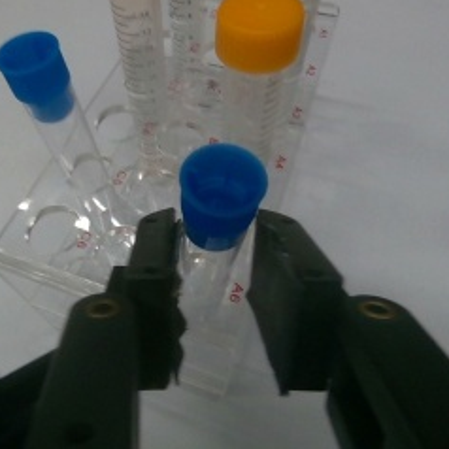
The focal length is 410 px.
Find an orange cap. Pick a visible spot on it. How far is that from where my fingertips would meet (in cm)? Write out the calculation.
Where the fingertips would meet: pixel (207, 246), depth ≈ 11.2 cm
Orange cap: pixel (259, 19), depth ≈ 9.4 cm
Forward = object depth - fingertip depth = 9.4 - 11.2 = -1.8 cm
Right of the fingertips ≈ 1.1 cm
Down from the fingertips ≈ -5.3 cm
Distance = √(forward² + right² + down²) = √((-1.8)² + 1.1² + (-5.3)²) = 5.7 cm
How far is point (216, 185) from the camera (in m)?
0.068
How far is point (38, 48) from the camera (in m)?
0.101
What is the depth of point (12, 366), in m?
0.177
